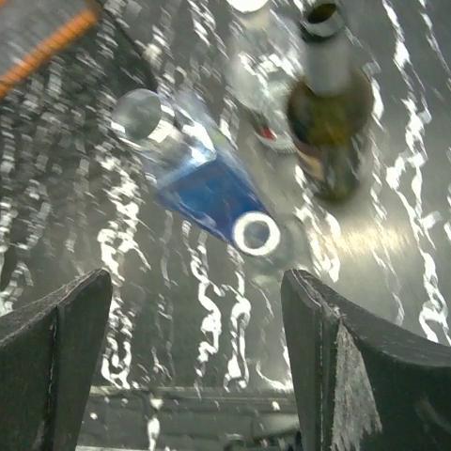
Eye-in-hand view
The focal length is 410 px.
Which way should the black cap @ (323, 23) slide to get farther from the centre of the photo, left or right?
=> Right
Is it true that the black cap @ (323, 23) is anywhere but the right half of the image?
=> No
